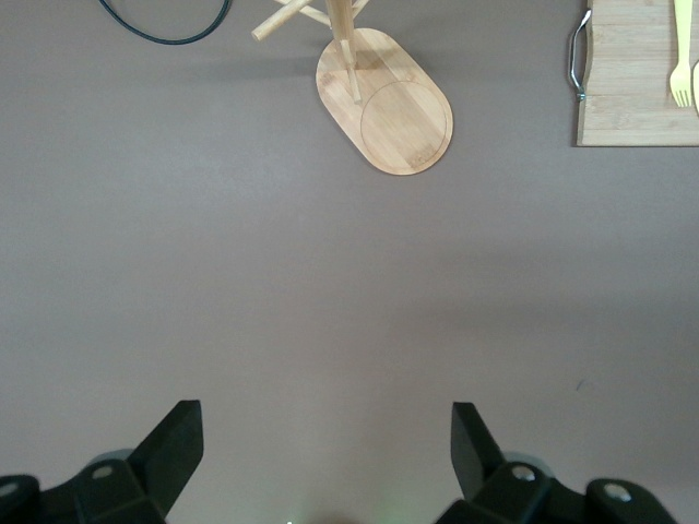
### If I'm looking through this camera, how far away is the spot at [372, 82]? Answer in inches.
Depth: 23.0 in.

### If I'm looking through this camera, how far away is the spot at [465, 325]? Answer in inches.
Depth: 25.3 in.

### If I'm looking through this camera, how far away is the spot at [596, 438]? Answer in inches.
Depth: 26.1 in.

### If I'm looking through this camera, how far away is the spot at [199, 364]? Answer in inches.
Depth: 26.1 in.

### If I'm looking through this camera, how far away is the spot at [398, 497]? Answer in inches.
Depth: 27.1 in.

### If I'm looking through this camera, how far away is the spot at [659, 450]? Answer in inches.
Depth: 26.1 in.

